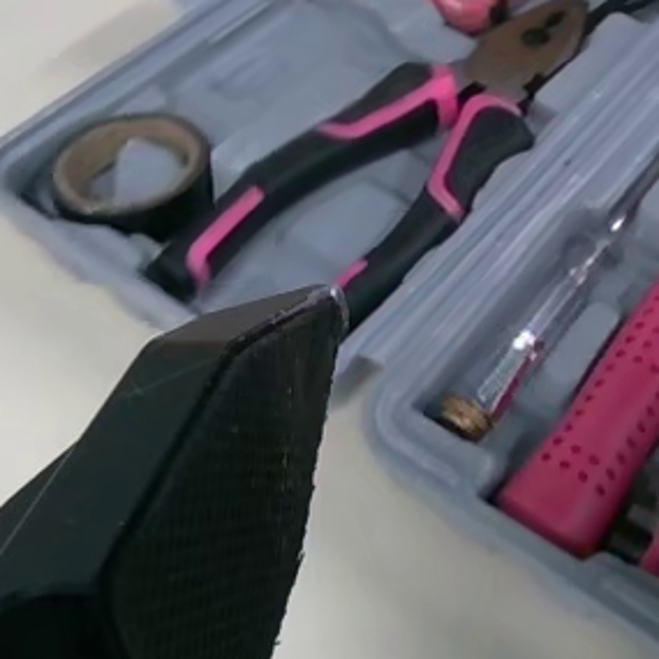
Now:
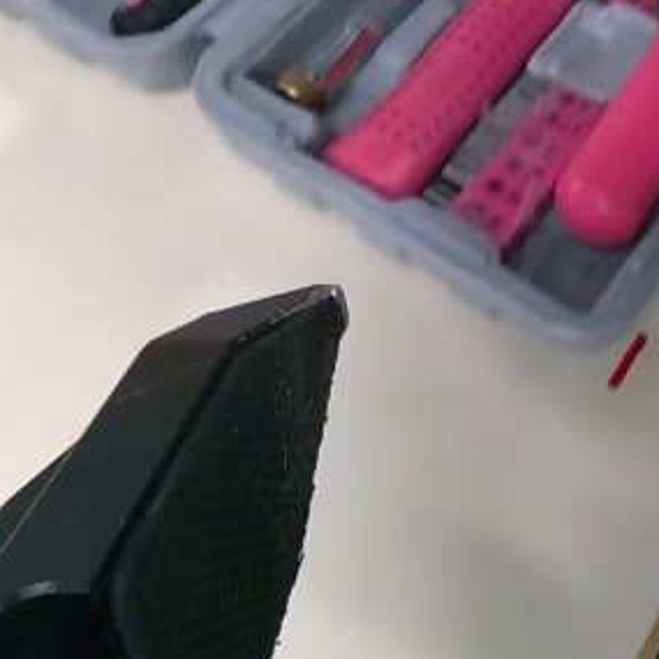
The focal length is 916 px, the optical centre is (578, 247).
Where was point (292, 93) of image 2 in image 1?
[461, 425]
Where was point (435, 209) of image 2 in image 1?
[628, 565]
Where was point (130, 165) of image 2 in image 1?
hidden
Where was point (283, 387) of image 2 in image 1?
on the gripper
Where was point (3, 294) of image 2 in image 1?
out of view
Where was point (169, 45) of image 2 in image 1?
hidden
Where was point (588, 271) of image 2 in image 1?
out of view
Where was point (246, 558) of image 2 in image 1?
on the gripper
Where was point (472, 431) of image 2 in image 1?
out of view
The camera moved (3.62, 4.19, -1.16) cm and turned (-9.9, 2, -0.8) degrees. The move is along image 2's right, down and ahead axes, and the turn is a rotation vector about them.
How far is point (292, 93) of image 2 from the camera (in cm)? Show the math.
Same point in image 1: (461, 425)
Lens distortion: small
Corrected for the turn = (461, 425) rotated by (9.9, -2, 0.8) degrees = (429, 263)
Shift in y = 263 - 93 = 170 px
Pixels from centre = 263 - 247 = 16 px
Depth = (focal length * move down - pixels from centre * move ahead) / shift = (916 * 4.19 - 16 * (-1.16)) / 170 = (3838.04 - (-18.56)) / 170 = 3856.6 / 170 = 22.7 cm
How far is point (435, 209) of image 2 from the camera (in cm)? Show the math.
Same point in image 1: (628, 565)
Lens distortion: small
Corrected for the turn = (628, 565) rotated by (9.9, -2, 0.8) degrees = (591, 396)
Shift in y = 396 - 209 = 187 px
Pixels from centre = 396 - 247 = 149 px
Depth = (focal length * move down - pixels from centre * move ahead) / shift = (916 * 4.19 - 149 * (-1.16)) / 187 = (3838.04 - (-172.84)) / 187 = 4010.88 / 187 = 21.4 cm
